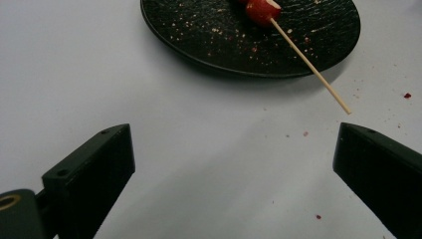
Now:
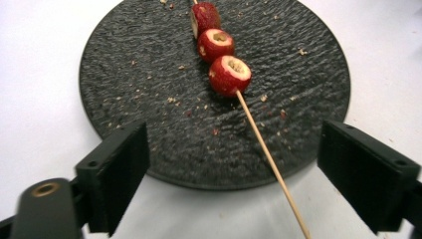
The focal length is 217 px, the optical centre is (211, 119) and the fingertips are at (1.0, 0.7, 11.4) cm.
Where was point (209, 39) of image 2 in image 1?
out of view
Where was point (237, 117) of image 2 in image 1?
[269, 42]
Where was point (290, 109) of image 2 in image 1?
[312, 37]
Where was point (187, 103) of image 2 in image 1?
[228, 33]
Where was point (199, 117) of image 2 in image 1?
[239, 41]
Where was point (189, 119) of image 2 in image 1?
[231, 42]
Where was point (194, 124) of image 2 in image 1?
[236, 45]
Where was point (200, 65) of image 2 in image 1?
[235, 10]
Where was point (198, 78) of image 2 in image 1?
[234, 17]
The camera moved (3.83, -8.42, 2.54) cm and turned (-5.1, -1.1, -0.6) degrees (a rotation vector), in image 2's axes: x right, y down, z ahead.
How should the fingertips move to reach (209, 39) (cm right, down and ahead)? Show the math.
Same point in image 1: out of view, so can't triangulate
Depth ≈ 16.4 cm
Right of the camera = (x − centre x) × depth ÷ focal length = (209 − 211) × 16.4 ÷ 217 = -0.2 cm
Down from the camera = (y − centre y) × depth ÷ focal length = (39 − 119) × 16.4 ÷ 217 = -6.0 cm
From the fingertips = (right, down, depth) − fingertips = (-0.2, -6.0, 16.4) − (1.0, 0.7, 11.4) = (-1.2, -6.7, 5.0) cm
Would the fingertips close on that exact spot? no
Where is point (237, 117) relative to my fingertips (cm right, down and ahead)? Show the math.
Same point in image 1: (269, 42)
Lens distortion: small
With the camera's turn undone = (269, 42) rotated by (5.1, 1.1, 0.6) degrees = (277, 20)
Shift in y = 20 − 117 = -97 px
Pixels from centre = 20 − 119 = -99 px
Depth = (focal length × move down − pixels from centre × move ahead) ÷ shift = (217 × (-8.42) − (-99) × 2.54) ÷ (-97) = (-1827.14 − (-251.46)) ÷ (-97) = -1575.68 ÷ (-97) = 16.2 cm
Right of the camera = (x − centre x) × depth ÷ focal length = (237 − 211) × 16.2 ÷ 217 = 1.9 cm
Down from the camera = (y − centre y) × depth ÷ focal length = (117 − 119) × 16.2 ÷ 217 = -0.1 cm
From the fingertips = (right, down, depth) − fingertips = (1.9, -0.1, 16.2) − (1.0, 0.7, 11.4) = (0.9, -0.8, 4.8) cm
Would the fingertips close on that exact spot? no
